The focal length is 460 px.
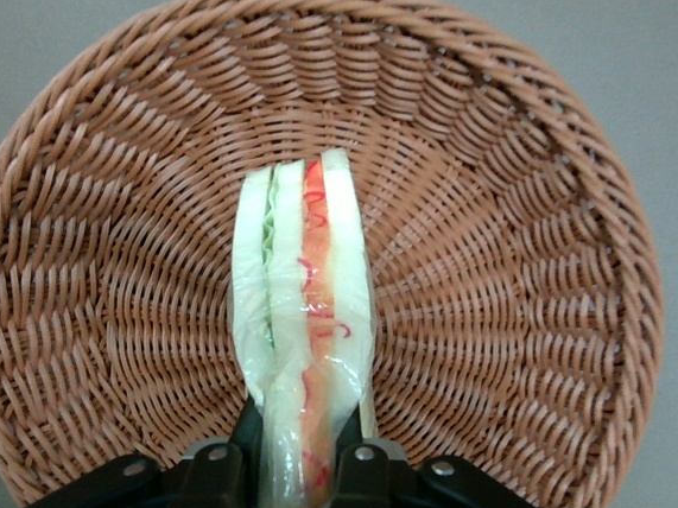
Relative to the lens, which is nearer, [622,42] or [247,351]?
[247,351]

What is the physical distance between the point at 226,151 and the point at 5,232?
10.1cm

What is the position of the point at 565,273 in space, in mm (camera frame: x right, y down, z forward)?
(102, 9, 206)

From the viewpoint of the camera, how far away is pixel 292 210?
0.166m

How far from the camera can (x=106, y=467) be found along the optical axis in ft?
0.351

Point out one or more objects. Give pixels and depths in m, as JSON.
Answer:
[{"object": "sandwich", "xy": [301, 289], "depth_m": 0.151}]

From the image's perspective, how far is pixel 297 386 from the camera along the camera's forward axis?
0.137 meters

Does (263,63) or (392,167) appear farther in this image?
(392,167)

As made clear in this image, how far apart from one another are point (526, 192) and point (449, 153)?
4.1cm

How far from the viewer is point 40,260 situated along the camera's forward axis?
21.1cm

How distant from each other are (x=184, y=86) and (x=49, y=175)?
0.069m

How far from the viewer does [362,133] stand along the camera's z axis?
0.225 m

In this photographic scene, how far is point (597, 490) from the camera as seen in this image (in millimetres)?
190

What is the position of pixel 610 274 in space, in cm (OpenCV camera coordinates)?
(11.1, 0.9, 18.7)

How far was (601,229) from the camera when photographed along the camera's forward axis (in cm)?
18.4

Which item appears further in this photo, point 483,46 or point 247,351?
point 483,46

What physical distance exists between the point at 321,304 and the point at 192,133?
125 mm

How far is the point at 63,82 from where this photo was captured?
184 millimetres
